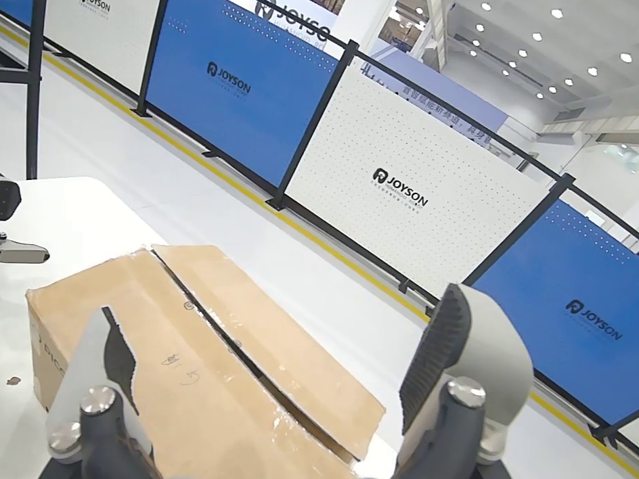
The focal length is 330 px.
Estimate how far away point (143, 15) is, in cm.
228.6
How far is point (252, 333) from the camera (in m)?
0.346
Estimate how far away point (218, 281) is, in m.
0.387
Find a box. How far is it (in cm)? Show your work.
Pixel: (244, 407)
Endpoints: (54, 283), (357, 459)
Size in pixels = √((357 − 54)² + (459 − 283)²) = 350 px
True size ≈ 31.4 cm
Distance from the camera = focal length × true size / size in pixels = 330 × 31.4 / 350 = 29.6 cm
